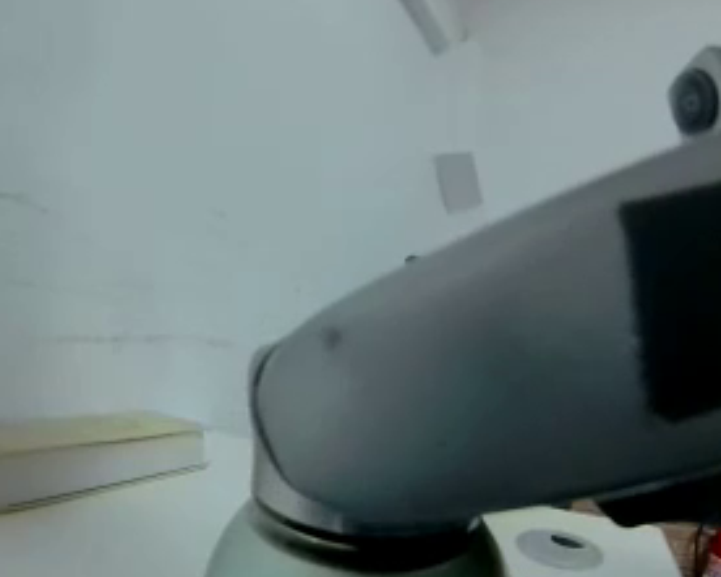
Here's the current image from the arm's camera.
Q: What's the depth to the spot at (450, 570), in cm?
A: 7.2
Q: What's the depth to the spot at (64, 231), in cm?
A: 42.0
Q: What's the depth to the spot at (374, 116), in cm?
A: 113.7
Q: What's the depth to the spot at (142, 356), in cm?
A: 49.1
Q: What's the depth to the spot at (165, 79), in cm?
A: 55.9
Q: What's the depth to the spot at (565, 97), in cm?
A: 151.6
